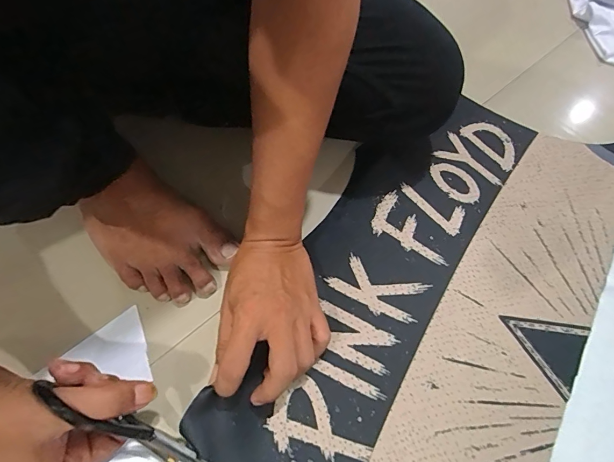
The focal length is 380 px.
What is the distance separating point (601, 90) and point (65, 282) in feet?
2.532

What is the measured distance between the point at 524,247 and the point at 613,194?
0.154 meters

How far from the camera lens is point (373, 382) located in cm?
37.0

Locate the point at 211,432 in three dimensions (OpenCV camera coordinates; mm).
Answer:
(-76, 167, 347)

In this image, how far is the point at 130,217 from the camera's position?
413 millimetres

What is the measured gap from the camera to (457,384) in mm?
360

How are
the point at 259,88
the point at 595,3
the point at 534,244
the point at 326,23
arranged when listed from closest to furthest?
the point at 326,23 < the point at 259,88 < the point at 534,244 < the point at 595,3

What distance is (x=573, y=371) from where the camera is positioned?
352 millimetres

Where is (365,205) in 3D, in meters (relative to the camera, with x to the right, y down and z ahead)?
(0.073, -0.031, 0.454)

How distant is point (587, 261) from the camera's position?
1.301ft

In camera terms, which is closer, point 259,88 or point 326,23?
point 326,23

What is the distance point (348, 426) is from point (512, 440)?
148 mm

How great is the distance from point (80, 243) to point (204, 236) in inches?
5.35

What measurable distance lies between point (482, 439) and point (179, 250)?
1.119ft

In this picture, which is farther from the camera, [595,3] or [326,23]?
[595,3]

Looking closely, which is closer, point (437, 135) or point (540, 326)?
point (540, 326)

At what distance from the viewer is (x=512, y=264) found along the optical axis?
404 millimetres

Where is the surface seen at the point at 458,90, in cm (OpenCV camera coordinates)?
(16.1, -15.0, 37.7)

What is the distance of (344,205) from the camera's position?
456 millimetres

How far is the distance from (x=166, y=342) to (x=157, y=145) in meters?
0.236

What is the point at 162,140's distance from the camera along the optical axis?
1.623 feet

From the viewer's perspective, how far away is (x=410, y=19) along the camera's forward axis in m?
0.368

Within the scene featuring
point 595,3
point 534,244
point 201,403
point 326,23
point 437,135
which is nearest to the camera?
point 326,23
